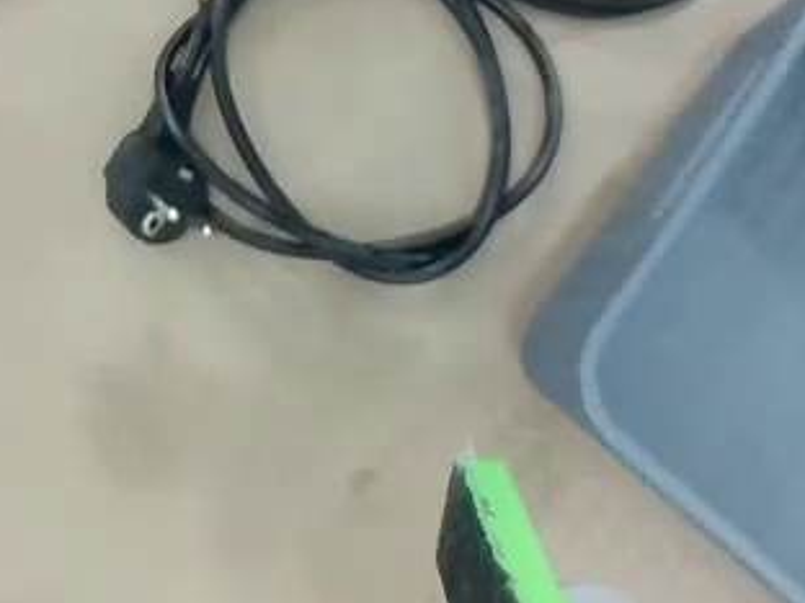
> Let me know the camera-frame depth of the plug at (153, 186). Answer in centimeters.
Depth: 35.2 cm.
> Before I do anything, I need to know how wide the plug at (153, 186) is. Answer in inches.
I'd put it at 1.3 in.
